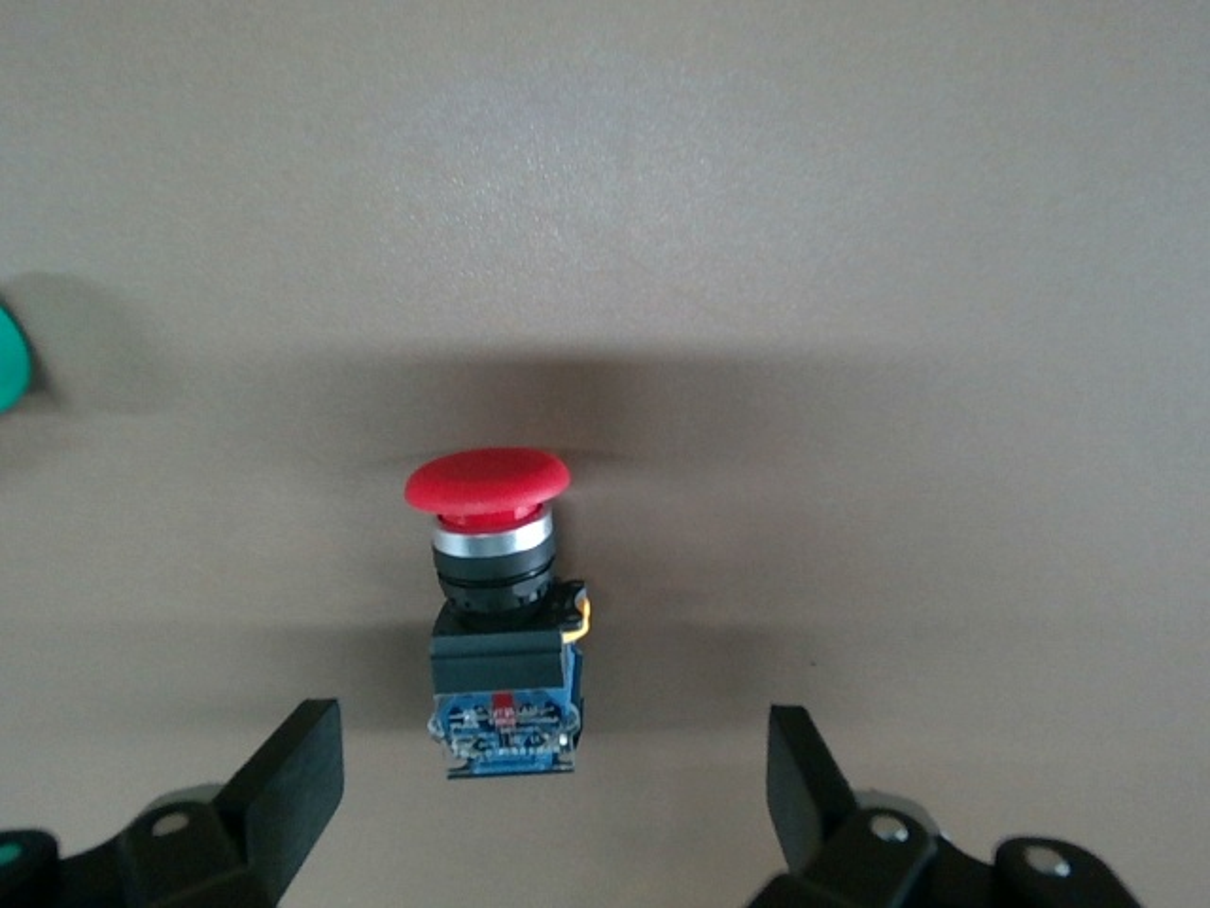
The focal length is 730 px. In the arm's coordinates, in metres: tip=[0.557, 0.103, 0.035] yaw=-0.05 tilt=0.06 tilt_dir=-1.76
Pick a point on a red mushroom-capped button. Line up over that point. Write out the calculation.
Red mushroom-capped button: pixel (484, 490)
Where the gripper would land: (565, 693)
Gap right in the picture ≈ -0.018 m
Gap up in the picture ≈ 0.051 m
Picture right, in the arm's axes = (cos(yaw), sin(yaw)) = (cos(-0.05), sin(-0.05)) = (0.999, -0.050)
Picture up, in the arm's axes = (-sin(yaw), cos(yaw)) = (0.050, 0.999)
Move = gap right × picture right + gap up × picture up = -0.018 × (0.999, -0.050) + 0.051 × (0.050, 0.999) = (-0.015, 0.052) m
New position = tip + move = (0.557, 0.103) + (-0.015, 0.052) = (0.542, 0.155) m
Distance to move = √((-0.015)² + 0.052²) = 0.054 m
Lined up before moving (within 0.02 m)? 0.054 ≥ 0.02, so no
